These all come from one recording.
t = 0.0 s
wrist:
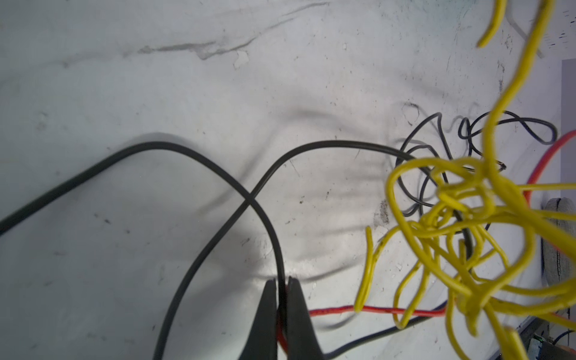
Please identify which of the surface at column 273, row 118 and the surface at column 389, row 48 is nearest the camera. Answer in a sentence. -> Looking at the surface at column 273, row 118 and the surface at column 389, row 48, the camera sits closer to the surface at column 273, row 118.
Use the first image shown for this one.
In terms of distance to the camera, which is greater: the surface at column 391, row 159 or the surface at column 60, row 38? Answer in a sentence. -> Ranking the surface at column 391, row 159 and the surface at column 60, row 38 by depth, the farther comes out as the surface at column 391, row 159.
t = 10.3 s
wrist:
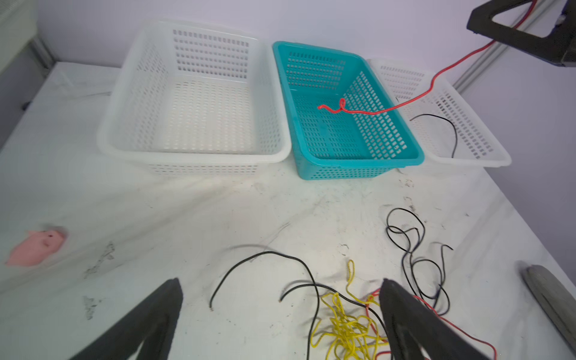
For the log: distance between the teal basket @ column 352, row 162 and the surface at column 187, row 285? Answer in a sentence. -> The surface at column 187, row 285 lies at a distance from the teal basket @ column 352, row 162 of about 307 mm.
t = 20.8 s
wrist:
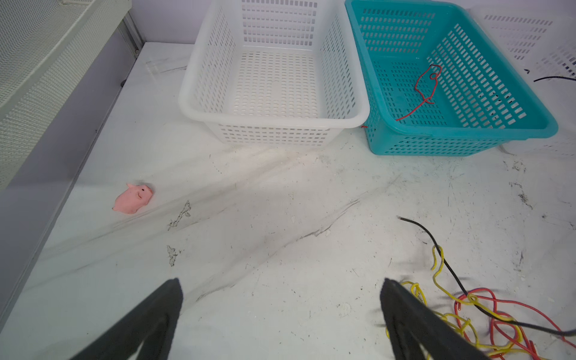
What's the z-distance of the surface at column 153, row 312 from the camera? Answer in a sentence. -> From the viewpoint of this photo, the surface at column 153, row 312 is 76 mm away.
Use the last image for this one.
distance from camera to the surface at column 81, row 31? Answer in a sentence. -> The surface at column 81, row 31 lies at roughly 207 mm from the camera.
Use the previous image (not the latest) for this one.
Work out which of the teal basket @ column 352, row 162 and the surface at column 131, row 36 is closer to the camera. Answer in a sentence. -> Of the surface at column 131, row 36 and the teal basket @ column 352, row 162, the one nearer the lens is the teal basket @ column 352, row 162.
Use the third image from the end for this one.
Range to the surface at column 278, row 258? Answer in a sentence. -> The range from the camera to the surface at column 278, row 258 is 109 mm.
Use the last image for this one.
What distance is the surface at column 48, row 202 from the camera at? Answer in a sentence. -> From where the picture was taken, the surface at column 48, row 202 is about 318 mm away.
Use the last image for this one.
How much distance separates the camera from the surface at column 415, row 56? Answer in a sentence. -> Seen from the camera, the surface at column 415, row 56 lies at a depth of 509 mm.
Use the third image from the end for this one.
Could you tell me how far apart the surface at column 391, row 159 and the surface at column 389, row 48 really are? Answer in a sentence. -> The segment joining the surface at column 391, row 159 and the surface at column 389, row 48 has a length of 82 mm.
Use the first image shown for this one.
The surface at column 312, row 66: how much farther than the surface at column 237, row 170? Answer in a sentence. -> The surface at column 312, row 66 is more remote from the camera than the surface at column 237, row 170 by 21 mm.
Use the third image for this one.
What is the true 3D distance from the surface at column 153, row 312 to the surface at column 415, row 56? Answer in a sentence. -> The vector from the surface at column 153, row 312 to the surface at column 415, row 56 has a length of 666 mm.
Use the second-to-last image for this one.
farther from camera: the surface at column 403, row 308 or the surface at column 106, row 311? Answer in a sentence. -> Seen from the camera, of the surface at column 403, row 308 and the surface at column 106, row 311 the further one is the surface at column 106, row 311.
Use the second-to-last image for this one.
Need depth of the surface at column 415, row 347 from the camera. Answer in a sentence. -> Along the camera's viewing axis, the surface at column 415, row 347 is 78 mm out.
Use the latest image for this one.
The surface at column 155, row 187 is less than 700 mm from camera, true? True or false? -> True
